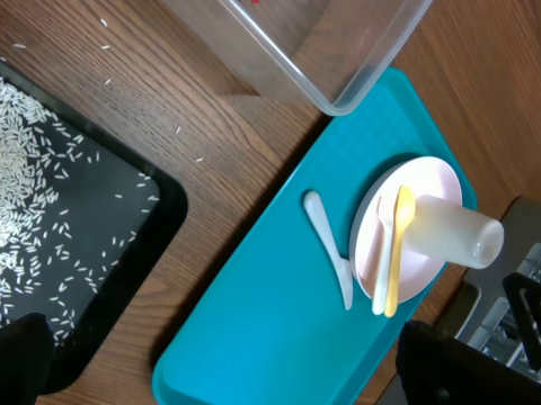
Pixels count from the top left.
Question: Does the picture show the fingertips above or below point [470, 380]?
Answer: The fingertips appear above point [470, 380] in the picture.

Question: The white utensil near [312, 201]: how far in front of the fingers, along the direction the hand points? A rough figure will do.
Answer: 26 cm forward.

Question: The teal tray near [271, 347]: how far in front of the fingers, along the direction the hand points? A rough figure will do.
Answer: 23 cm forward.

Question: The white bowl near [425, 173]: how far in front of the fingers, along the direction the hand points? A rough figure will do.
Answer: 33 cm forward.

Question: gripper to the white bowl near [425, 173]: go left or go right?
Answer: Right for the white bowl near [425, 173].

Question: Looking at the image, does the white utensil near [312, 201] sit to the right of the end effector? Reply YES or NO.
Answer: YES.

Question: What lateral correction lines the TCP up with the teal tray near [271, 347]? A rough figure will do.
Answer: 5 cm to the right to line up with the teal tray near [271, 347].

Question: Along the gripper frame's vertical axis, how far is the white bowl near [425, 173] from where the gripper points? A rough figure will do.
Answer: The up/down move of the end effector in its own frame that lines it up with the white bowl near [425, 173] is 9 cm down.

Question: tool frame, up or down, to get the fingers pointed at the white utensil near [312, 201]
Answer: In the gripper's own frame, the vertical direction toward the white utensil near [312, 201] is down.

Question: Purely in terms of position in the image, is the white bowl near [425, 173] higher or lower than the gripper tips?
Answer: The white bowl near [425, 173] is higher in the image.

